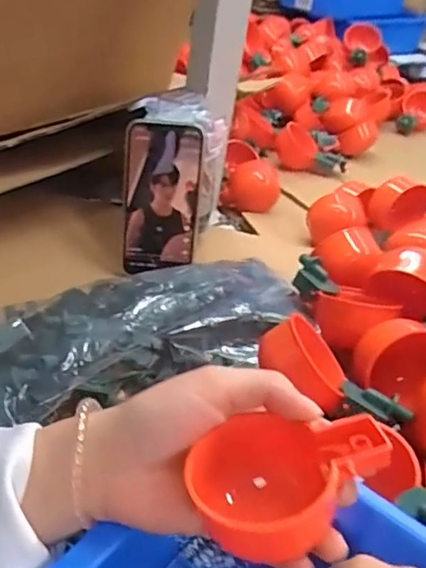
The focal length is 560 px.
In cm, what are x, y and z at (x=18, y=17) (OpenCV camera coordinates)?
(-20.7, -28.0, 60.5)

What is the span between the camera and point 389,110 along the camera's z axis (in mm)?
1060

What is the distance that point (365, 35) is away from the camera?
1.125 meters

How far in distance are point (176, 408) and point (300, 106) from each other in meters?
0.793

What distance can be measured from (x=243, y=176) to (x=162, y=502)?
1.649ft

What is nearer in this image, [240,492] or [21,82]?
[240,492]

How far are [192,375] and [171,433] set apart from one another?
0.028 metres

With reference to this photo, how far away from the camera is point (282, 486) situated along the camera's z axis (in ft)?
0.836

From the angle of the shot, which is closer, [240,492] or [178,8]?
[240,492]

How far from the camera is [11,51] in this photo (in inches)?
25.79

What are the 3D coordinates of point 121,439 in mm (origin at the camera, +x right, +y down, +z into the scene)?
(-41, 70, 243)

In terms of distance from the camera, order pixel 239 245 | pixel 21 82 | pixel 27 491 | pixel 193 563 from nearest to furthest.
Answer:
pixel 27 491 → pixel 193 563 → pixel 239 245 → pixel 21 82

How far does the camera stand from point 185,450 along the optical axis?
247mm

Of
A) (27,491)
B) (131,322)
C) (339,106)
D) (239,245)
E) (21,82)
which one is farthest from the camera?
(339,106)

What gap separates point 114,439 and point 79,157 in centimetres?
41.3

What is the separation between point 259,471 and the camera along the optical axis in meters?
0.257

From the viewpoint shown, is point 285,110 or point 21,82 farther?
point 285,110

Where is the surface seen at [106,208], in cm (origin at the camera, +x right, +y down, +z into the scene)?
(-12.5, -8.7, 65.5)

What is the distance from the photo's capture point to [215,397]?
249 millimetres

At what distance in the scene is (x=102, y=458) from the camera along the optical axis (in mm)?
241

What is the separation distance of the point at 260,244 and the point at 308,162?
0.844 ft

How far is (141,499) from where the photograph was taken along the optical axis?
0.248 metres

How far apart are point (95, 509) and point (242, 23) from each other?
510mm
